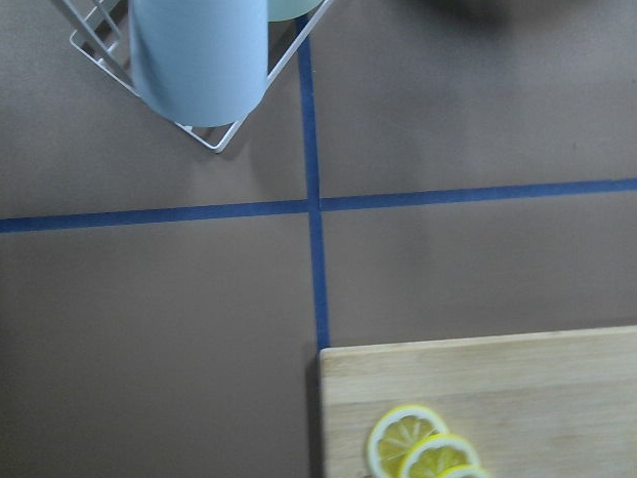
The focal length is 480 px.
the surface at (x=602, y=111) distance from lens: 0.37 meters
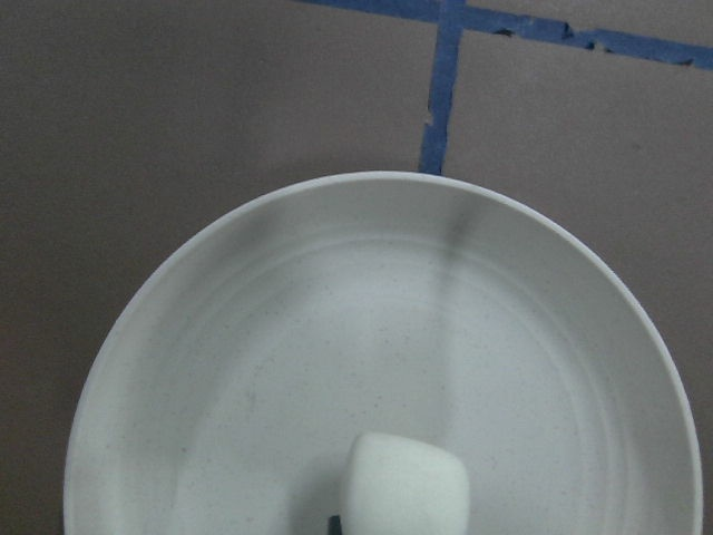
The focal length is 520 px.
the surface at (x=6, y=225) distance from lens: 0.20 meters
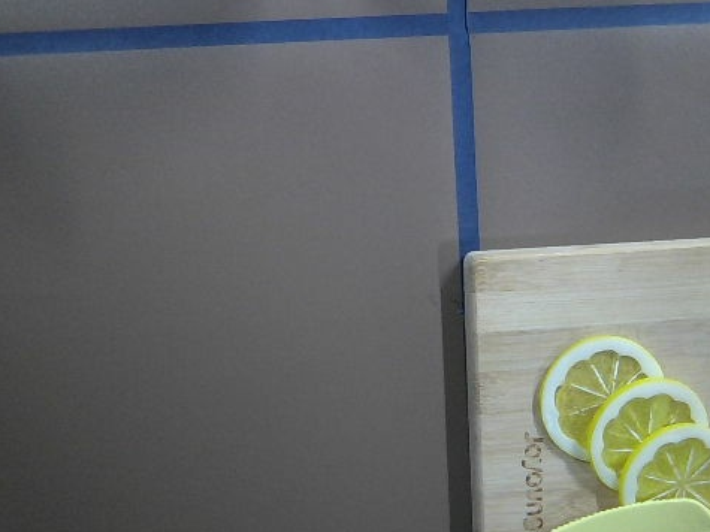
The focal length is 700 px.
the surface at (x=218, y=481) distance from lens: 0.33 meters
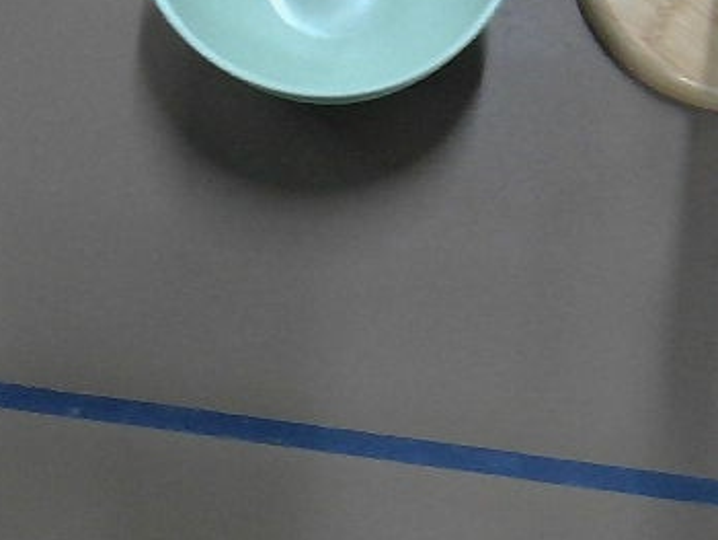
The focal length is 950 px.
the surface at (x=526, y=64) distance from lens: 0.38 meters
